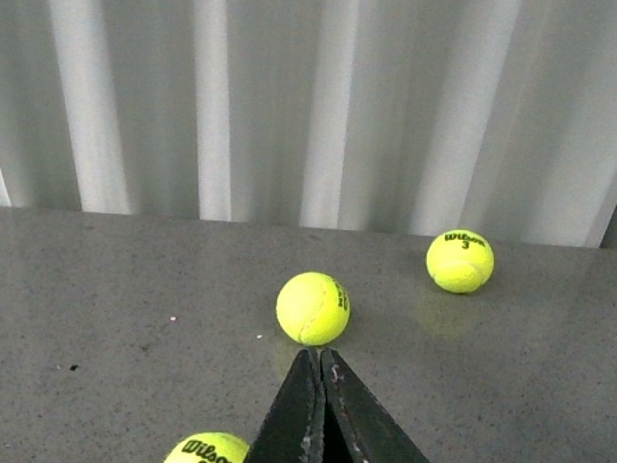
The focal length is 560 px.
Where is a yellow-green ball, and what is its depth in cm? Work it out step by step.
Location: (461, 254)
Endpoints: (430, 246), (489, 276)
Apparent size = sqrt((489 - 430)**2 + (276 - 246)**2) = 66 px
Real size ~ 6.7 cm
Depth = focal length * real size / apparent size = 560 * 6.7 / 66 = 56.8 cm
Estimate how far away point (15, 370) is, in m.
0.471
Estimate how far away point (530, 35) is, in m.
0.582
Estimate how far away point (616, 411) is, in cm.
46.7
